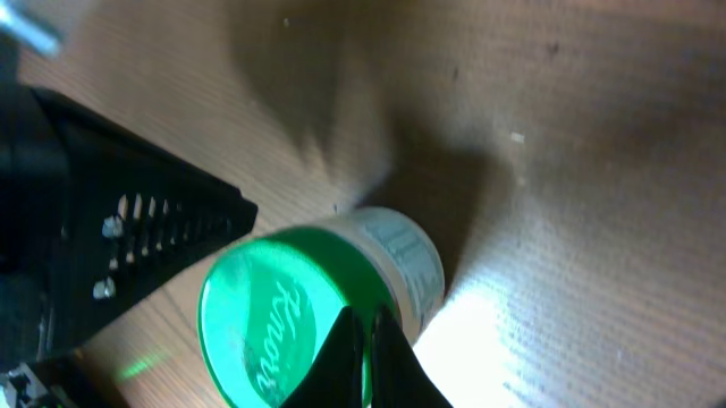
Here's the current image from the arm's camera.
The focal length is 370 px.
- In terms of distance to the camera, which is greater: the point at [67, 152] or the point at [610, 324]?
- The point at [610, 324]
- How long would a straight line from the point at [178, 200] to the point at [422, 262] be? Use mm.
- Approximately 94 mm
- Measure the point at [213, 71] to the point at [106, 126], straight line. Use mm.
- Approximately 119 mm
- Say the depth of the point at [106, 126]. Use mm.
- Approximately 123 mm
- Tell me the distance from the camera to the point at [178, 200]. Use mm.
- Approximately 126 mm
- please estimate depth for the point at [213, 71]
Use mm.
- Approximately 228 mm
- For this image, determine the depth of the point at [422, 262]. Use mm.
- Approximately 148 mm
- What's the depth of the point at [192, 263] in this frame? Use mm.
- Approximately 140 mm
